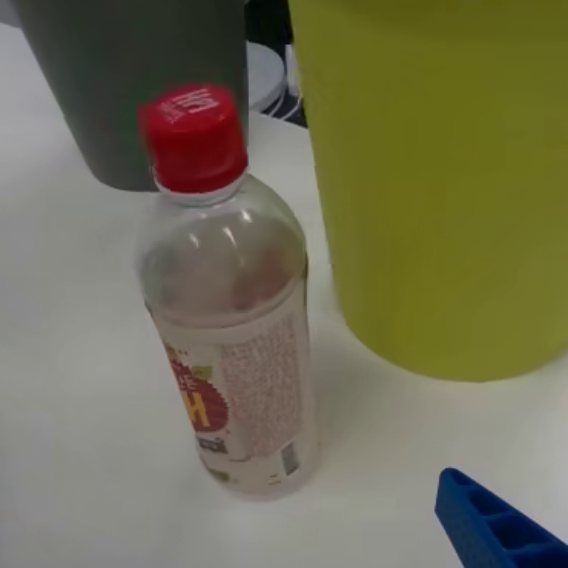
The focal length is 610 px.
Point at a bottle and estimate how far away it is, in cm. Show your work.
Position in the image: (223, 274)
Opposite edges: (144, 296), (304, 288)
Apparent size = √((304 - 144)² + (296 - 288)²) = 160 px
Physical size ≈ 6.0 cm
Depth = focal length × physical size / apparent size = 610 × 6.0 / 160 = 22.9 cm
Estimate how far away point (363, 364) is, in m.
0.369
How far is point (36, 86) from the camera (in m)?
0.702
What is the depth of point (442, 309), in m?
0.303
